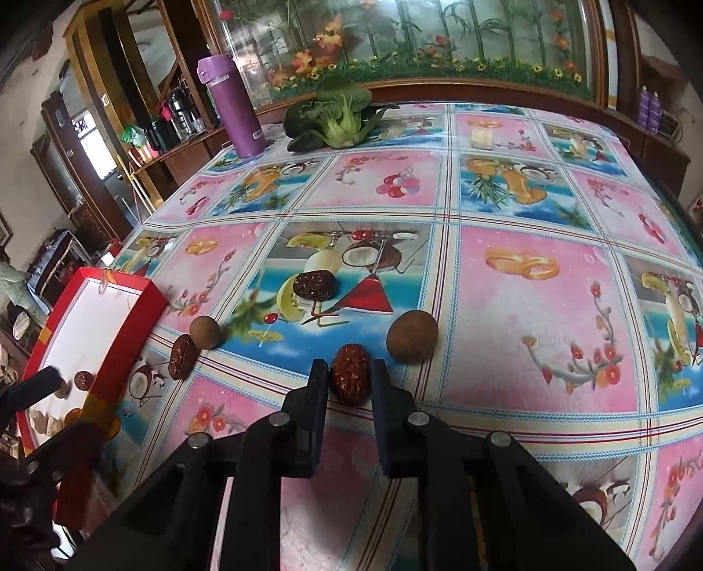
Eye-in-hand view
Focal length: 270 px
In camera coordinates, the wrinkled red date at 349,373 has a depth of 0.118 m.
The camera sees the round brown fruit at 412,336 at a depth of 0.118 m.
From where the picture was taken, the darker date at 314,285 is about 0.161 m away.
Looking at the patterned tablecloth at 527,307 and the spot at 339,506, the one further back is the patterned tablecloth at 527,307.
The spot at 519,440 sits 0.091 m from the camera.
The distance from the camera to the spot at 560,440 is 0.083 m.
